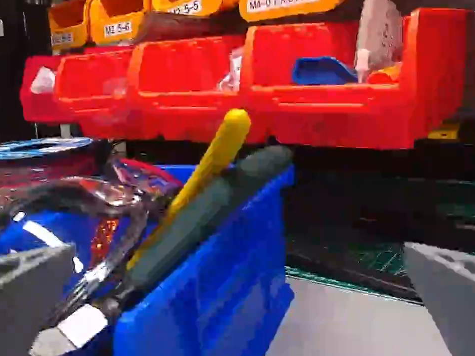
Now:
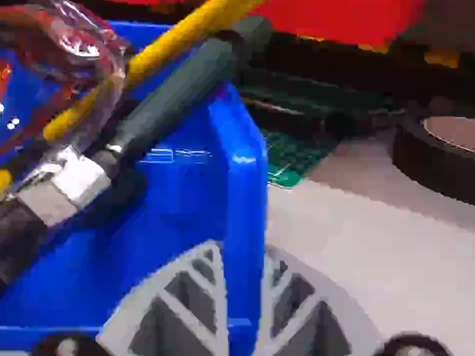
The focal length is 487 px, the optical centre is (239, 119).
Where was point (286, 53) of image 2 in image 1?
out of view
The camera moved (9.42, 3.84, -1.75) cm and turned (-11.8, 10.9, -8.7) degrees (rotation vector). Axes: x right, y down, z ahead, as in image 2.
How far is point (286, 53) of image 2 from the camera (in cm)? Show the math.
Match in image 1: out of view, so can't triangulate
Estimated depth ≈ 50.5 cm
